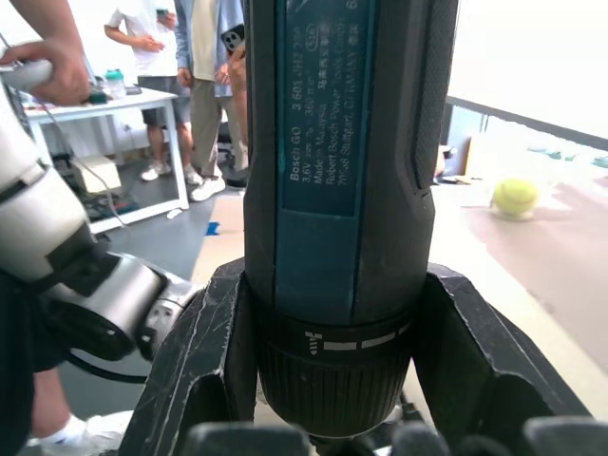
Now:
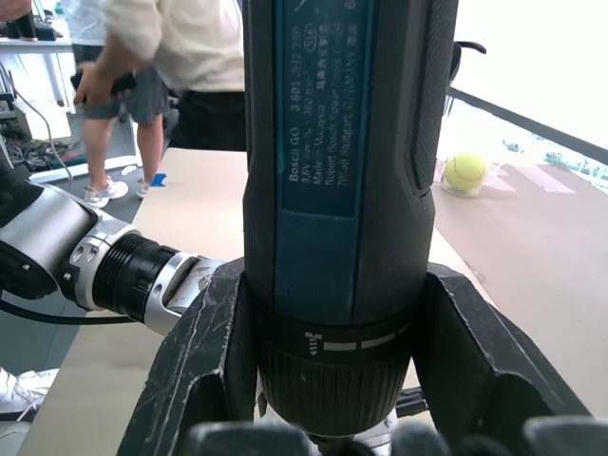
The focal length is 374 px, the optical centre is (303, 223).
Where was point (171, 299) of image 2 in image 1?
hidden
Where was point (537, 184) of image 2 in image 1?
[594, 200]
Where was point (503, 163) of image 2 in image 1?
[558, 183]
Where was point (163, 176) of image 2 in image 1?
[217, 224]
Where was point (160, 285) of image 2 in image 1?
hidden
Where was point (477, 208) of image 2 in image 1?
[532, 231]
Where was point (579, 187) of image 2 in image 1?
out of view
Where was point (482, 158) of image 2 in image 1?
[531, 179]
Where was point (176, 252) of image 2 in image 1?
hidden
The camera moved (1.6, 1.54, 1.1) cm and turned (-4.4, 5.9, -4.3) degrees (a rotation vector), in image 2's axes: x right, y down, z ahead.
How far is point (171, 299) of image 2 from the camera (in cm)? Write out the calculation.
Match in image 1: hidden, so can't triangulate
Depth ≈ 23.7 cm
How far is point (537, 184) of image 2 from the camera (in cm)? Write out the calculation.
Match in image 1: (594, 200)
Lens distortion: too large to triangulate
Depth ≈ 69.1 cm
